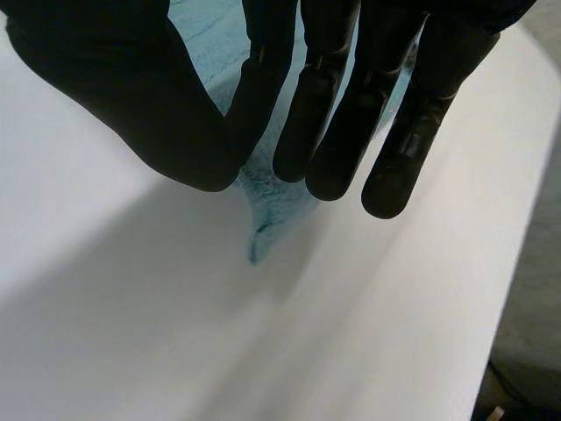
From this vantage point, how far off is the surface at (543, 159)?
around 46.8 centimetres
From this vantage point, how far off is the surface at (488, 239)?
around 35.2 centimetres
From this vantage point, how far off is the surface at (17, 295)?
around 17.2 centimetres
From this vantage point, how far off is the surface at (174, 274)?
around 20.6 centimetres
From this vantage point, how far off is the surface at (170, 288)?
around 20.3 centimetres
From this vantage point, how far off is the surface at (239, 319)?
around 21.7 centimetres
